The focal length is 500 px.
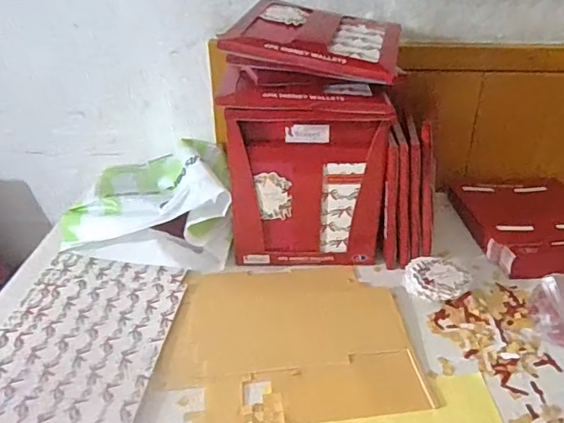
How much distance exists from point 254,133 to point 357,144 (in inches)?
5.21

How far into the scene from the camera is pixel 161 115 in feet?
2.967

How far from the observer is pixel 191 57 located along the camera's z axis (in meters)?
0.861

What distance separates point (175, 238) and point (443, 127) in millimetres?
531

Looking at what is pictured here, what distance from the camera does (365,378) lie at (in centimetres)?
54.2

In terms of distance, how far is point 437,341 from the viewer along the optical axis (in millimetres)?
592

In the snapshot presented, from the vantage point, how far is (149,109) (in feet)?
2.961

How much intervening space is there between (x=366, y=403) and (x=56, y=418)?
0.315 metres

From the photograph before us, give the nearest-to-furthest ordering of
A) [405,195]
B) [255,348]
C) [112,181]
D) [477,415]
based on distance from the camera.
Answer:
[477,415], [255,348], [405,195], [112,181]

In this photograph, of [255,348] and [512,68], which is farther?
[512,68]

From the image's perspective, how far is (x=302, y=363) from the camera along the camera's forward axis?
0.561 meters

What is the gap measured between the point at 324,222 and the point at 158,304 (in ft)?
0.804

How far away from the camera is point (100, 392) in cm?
53.3

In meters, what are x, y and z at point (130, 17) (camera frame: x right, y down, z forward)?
(-0.249, -0.320, 0.831)

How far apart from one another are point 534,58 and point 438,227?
338mm

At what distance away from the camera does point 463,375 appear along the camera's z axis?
0.546m

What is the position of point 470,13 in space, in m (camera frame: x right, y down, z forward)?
(0.313, -0.328, 0.805)

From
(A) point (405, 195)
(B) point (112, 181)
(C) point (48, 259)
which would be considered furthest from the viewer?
(B) point (112, 181)

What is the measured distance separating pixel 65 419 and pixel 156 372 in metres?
0.096

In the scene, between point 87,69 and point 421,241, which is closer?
point 421,241

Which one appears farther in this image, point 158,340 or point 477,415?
point 158,340

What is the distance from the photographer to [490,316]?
62.1 centimetres

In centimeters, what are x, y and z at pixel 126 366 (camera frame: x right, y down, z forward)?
(-17.1, 17.3, 56.0)
